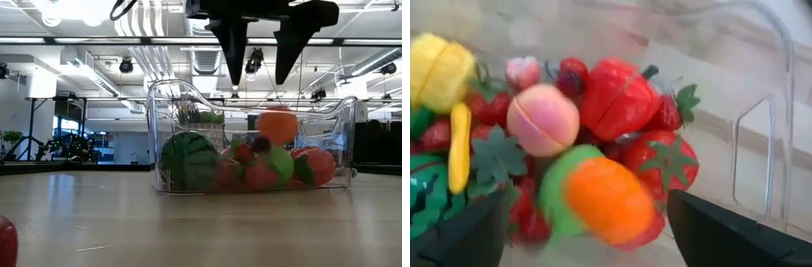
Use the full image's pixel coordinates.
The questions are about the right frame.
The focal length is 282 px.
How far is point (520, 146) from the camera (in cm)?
20.4
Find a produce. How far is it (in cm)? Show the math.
Position in the image: (543, 120)
Edges: (519, 93), (567, 147)
Size in pixels = √((567 - 519)² + (147 - 93)²) = 72 px
Actual size ≈ 5.2 cm
Depth = focal length · actual size / size in pixels = 282 · 5.2 / 72 = 20.4 cm
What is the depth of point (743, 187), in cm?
26.6
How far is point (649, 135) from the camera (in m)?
0.209
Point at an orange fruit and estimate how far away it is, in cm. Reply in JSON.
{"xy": [609, 199], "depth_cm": 17.5}
